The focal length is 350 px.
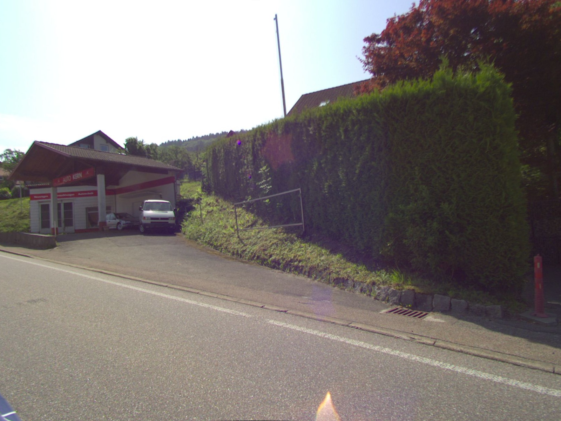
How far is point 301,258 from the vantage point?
849 centimetres

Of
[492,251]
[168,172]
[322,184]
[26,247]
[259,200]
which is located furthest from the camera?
[168,172]

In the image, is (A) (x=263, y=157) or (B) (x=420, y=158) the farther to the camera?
(A) (x=263, y=157)

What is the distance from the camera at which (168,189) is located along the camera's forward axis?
2561cm

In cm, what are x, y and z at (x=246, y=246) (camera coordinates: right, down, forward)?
(-115, 118, 1182)

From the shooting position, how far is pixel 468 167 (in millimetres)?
5690

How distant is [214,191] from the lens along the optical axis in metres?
22.7

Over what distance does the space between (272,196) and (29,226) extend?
28.7 meters

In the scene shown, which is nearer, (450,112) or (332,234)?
(450,112)

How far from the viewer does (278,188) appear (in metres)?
11.3

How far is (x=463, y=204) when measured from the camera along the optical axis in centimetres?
572

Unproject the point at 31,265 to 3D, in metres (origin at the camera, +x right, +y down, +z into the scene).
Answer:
(-7.94, 1.69, 10.63)

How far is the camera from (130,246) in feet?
47.5

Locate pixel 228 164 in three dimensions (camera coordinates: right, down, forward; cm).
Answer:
(-270, -232, 1805)

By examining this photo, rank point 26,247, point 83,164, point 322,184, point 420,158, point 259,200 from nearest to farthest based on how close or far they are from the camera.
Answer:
point 420,158
point 322,184
point 259,200
point 26,247
point 83,164

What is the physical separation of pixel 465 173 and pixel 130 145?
1723 inches

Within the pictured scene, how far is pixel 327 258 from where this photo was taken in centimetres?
780

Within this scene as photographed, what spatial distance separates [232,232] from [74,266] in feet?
18.8

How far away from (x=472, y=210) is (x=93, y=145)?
59.5m

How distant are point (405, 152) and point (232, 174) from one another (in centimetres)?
1217

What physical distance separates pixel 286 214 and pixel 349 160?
3.95 metres

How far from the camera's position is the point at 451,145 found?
5.84 metres

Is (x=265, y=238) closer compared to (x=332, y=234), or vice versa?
(x=332, y=234)
